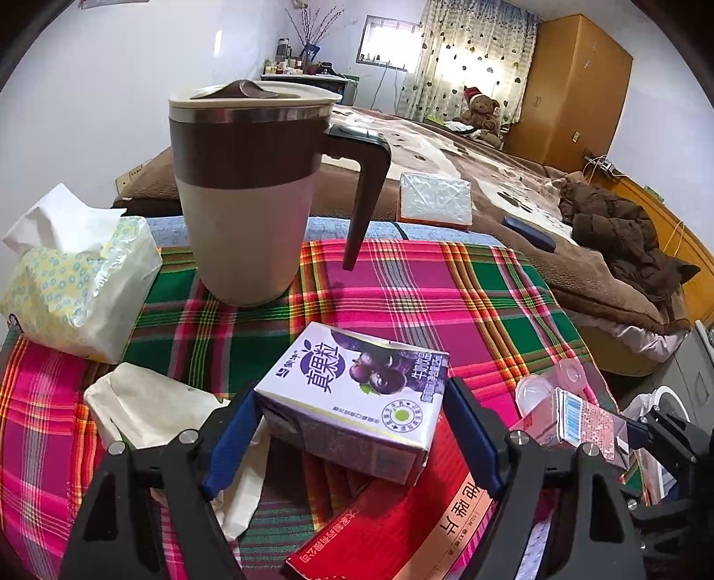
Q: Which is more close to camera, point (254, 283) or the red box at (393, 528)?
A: The red box at (393, 528).
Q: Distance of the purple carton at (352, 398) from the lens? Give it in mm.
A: The camera is 96 mm from the purple carton at (352, 398).
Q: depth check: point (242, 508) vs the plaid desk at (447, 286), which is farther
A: The plaid desk at (447, 286) is the farther one.
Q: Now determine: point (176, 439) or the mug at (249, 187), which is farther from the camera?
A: The farther one is the mug at (249, 187).
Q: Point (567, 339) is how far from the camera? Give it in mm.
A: Close to 209 mm.
